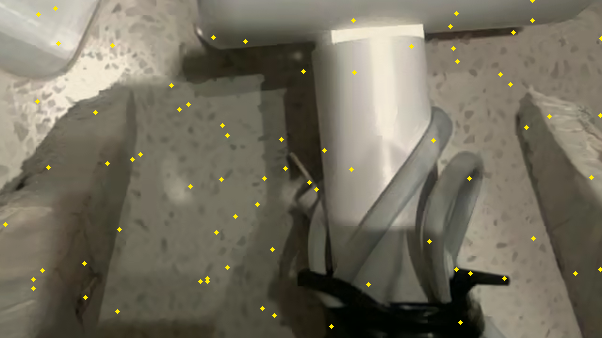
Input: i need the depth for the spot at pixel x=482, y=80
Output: Around 24.1 centimeters.
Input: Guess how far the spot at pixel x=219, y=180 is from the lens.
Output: Around 21.8 centimeters.
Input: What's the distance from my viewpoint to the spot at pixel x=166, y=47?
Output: Around 20.9 centimeters.
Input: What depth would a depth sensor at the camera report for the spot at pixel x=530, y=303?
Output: Around 25.2 centimeters.
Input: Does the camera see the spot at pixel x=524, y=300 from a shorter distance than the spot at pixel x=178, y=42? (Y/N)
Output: N.
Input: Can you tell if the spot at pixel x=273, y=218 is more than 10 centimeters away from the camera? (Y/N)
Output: Y.
